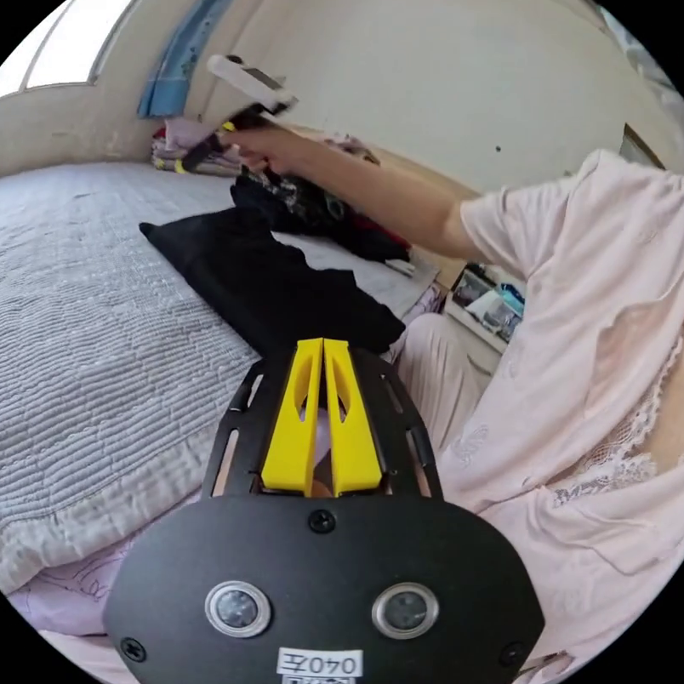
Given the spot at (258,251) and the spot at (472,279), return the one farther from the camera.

the spot at (472,279)

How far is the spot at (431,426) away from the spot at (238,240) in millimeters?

540 mm

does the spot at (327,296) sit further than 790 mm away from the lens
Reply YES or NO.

NO

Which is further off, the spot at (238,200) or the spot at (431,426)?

the spot at (238,200)

